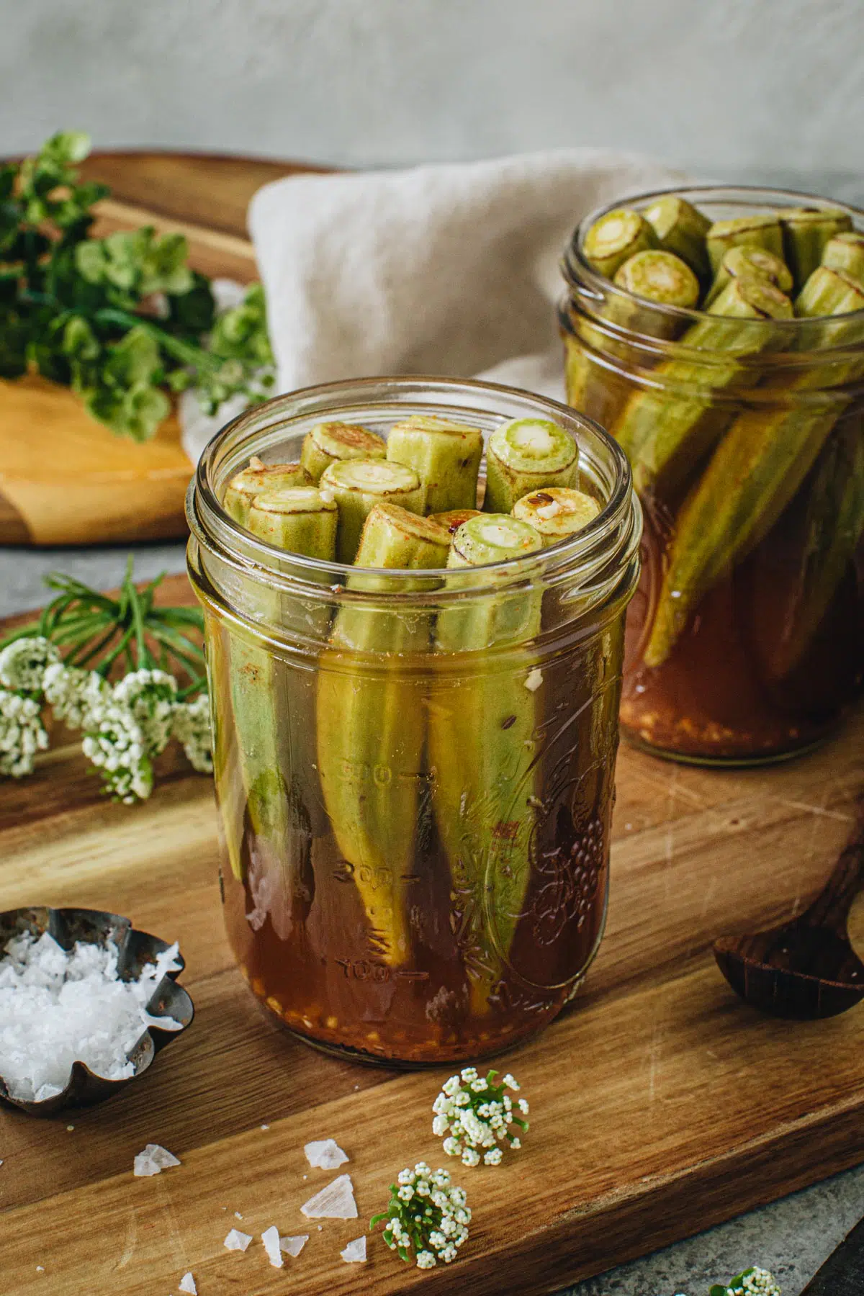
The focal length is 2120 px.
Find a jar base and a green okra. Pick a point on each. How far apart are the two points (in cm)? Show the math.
Jar base: at (719, 759), depth: about 56.1 cm
Green okra: at (487, 747), depth: about 42.1 cm
Difference in the image plane: about 6.6 cm
Depth difference = 56.1 - 42.1 = 14.0 cm
Distance = sqrt(difference in the image plane^2 + depth difference^2) = sqrt(6.6^2 + 14.0^2) = 15.5 cm
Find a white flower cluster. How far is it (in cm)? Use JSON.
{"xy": [478, 1116], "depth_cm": 45.0}
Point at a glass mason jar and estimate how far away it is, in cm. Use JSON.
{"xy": [411, 752], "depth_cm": 41.9}
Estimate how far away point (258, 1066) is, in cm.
46.8
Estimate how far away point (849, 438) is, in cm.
51.3
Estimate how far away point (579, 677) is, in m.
0.432
